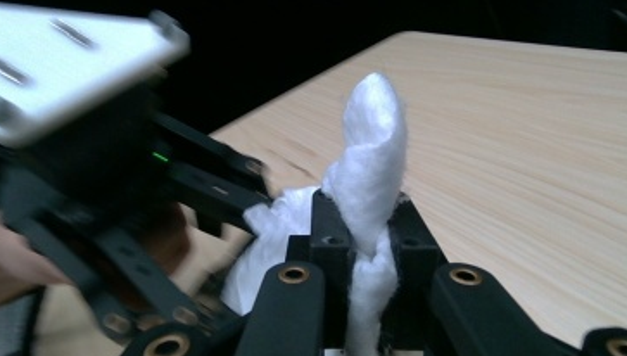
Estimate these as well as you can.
The crumpled white wipe at (372, 152) or the spot at (360, 78), farther from camera?
Answer:
spot at (360, 78)
In this photo, does the spot at (525, 348) lie less than 12 centimeters from the point the shot was taken from? True or false?
Answer:
true
Report the depth value at the spot at (187, 130). Measure in cm. Just the number.
Answer:
17
depth from camera for the spot at (38, 327)
Measure in cm. Just the number.
Answer:
30
Would the spot at (399, 78) be more than 80 centimeters from the camera in this shot? True or false?
Answer:
false
